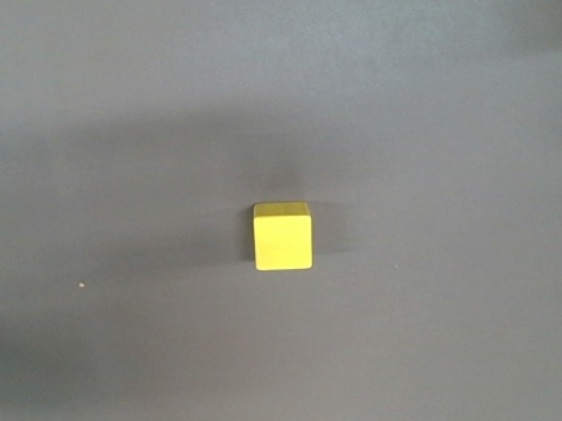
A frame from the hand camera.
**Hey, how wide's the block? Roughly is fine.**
~5 cm

